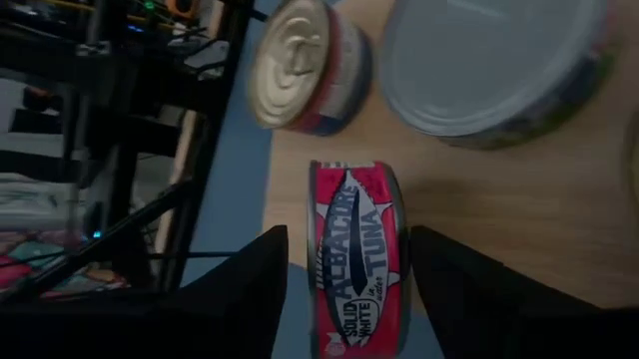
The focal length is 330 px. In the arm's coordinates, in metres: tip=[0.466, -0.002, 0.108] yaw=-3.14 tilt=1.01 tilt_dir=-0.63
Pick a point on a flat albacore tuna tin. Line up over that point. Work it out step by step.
Flat albacore tuna tin: at (356, 261)
Where the gripper would land: (353, 235)
Offset right in the image ≈ 0.008 m
Offset up in the image ≈ -0.007 m
Image right, in the arm's axes = (cos(yaw), sin(yaw)) = (cos(-3.14), sin(-3.14)) = (-1.000, -0.002)
Image up, in the arm's axes = (-sin(yaw), cos(yaw)) = (0.002, -1.000)
Move = offset right · image right + offset up · image up = 0.008 · (-1.000, -0.002) + (-0.007) · (0.002, -1.000) = (-0.008, 0.007) m
New position = tip + move = (0.466, -0.002) + (-0.008, 0.007) = (0.458, 0.005) m
Distance to move = √((-0.008)² + 0.007²) = 0.011 m
Lined up already (within 0.02 m)? 0.011 < 0.02, so yes
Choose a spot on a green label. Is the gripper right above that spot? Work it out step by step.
Green label: at (496, 68)
Where the gripper would land: (353, 235)
Offset right in the image ≈ 0.034 m
Offset up in the image ≈ 0.059 m
Image right, in the arm's axes = (cos(yaw), sin(yaw)) = (cos(-3.14), sin(-3.14)) = (-1.000, -0.002)
Image up, in the arm's axes = (-sin(yaw), cos(yaw)) = (0.002, -1.000)
Move = offset right · image right + offset up · image up = 0.034 · (-1.000, -0.002) + 0.059 · (0.002, -1.000) = (-0.034, -0.059) m
New position = tip + move = (0.466, -0.002) + (-0.034, -0.059) = (0.432, -0.061) m
Distance to move = √((-0.034)² + (-0.059)²) = 0.068 m
Lined up (within 0.02 m)? 0.068 ≥ 0.02, so no
